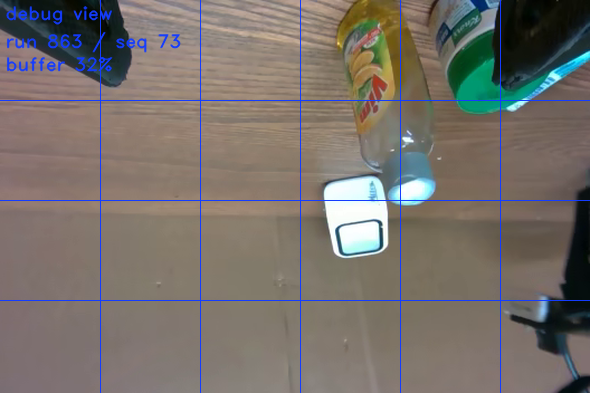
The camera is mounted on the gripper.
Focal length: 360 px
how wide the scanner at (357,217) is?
9.0cm
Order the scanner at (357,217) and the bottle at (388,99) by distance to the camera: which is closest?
The bottle
